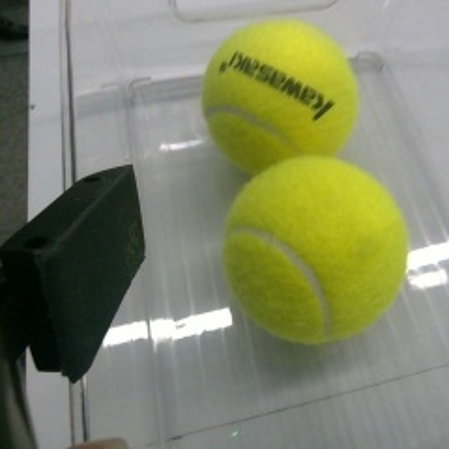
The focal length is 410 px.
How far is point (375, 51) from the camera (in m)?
0.25
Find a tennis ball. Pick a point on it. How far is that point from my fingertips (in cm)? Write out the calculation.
Where the fingertips would meet: pixel (294, 207), depth ≈ 10.8 cm
Tennis ball: pixel (317, 234), depth ≈ 13.1 cm
Forward = object depth - fingertip depth = 13.1 - 10.8 = 2.3 cm
Right of the fingertips ≈ 0.8 cm
Down from the fingertips ≈ 0.8 cm
Total distance = √(forward² + right² + down²) = √(2.3² + 0.8² + 0.8²) = 2.6 cm
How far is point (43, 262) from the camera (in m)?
0.07
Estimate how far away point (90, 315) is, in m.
0.08
